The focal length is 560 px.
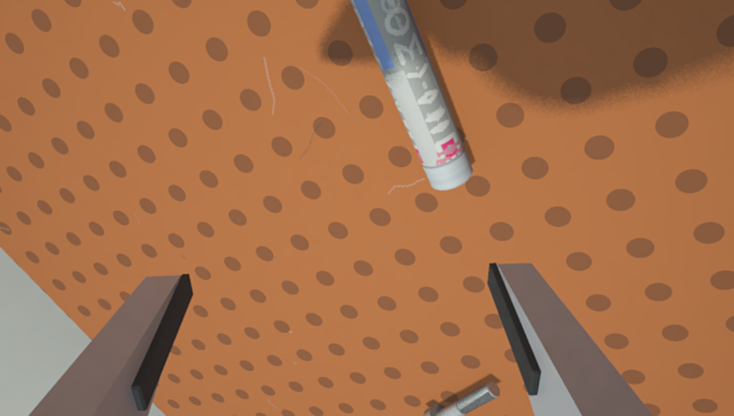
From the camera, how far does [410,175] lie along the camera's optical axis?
8.75 inches

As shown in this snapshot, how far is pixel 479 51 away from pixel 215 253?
0.557 ft

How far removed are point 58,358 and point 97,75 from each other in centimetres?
42.7

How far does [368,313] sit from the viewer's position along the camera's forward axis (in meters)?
0.276

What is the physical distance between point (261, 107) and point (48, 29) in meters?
0.100

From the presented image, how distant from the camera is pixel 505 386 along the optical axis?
0.276m

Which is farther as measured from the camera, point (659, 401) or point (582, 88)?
point (659, 401)

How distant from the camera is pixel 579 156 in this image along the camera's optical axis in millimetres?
196

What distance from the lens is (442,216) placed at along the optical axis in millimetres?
229

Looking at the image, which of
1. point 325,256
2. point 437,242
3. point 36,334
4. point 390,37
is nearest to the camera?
point 390,37

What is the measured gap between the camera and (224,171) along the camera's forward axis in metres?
0.251

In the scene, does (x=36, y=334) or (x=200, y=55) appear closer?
(x=200, y=55)

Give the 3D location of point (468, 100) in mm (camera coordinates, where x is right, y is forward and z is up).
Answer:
(36, 197, 38)

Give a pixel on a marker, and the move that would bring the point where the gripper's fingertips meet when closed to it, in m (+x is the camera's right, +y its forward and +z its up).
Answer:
(415, 90), offset (0.021, 0.070, 0.053)

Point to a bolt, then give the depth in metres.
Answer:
[466,402], 0.277 metres

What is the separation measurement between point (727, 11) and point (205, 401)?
0.356 metres

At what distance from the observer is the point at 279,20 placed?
7.94 inches

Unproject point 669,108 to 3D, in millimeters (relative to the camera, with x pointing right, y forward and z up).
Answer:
(97, 178, 32)

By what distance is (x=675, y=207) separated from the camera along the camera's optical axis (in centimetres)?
19.6
